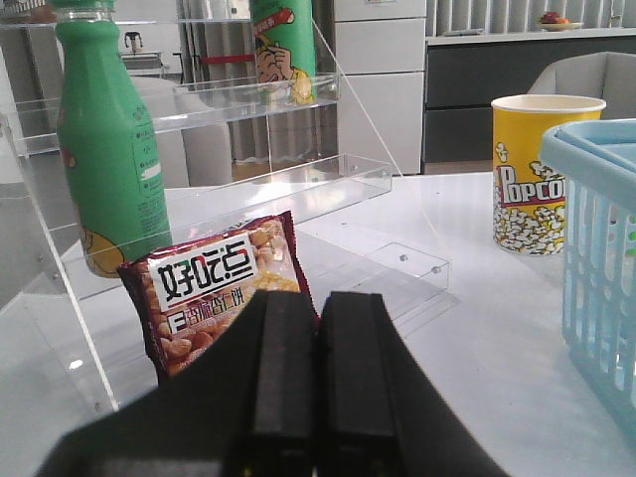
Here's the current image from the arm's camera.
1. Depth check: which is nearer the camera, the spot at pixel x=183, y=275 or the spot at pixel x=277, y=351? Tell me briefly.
Closer: the spot at pixel x=277, y=351
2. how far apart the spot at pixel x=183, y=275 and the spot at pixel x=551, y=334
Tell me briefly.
13.0 inches
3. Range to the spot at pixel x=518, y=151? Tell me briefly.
Depth: 21.8 inches.
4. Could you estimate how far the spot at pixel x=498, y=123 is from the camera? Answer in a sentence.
It's about 22.4 inches away.
